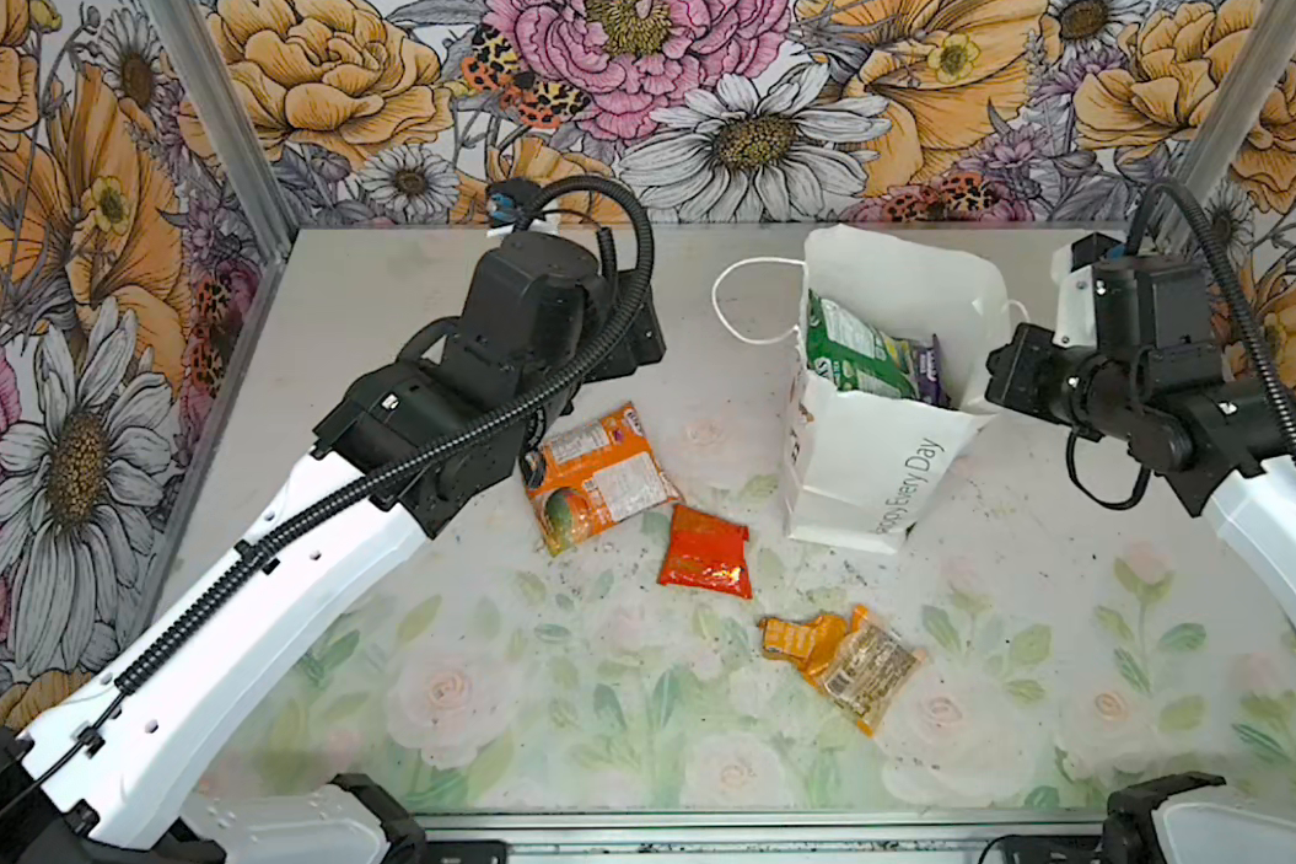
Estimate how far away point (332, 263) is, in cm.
120.2
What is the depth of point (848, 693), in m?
0.838
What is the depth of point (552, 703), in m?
0.847
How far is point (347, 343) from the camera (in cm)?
111.1
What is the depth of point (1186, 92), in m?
1.123
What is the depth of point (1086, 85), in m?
1.109
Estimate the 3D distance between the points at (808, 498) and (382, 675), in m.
0.428
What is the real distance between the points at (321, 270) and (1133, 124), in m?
1.041
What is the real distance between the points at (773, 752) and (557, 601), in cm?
24.5
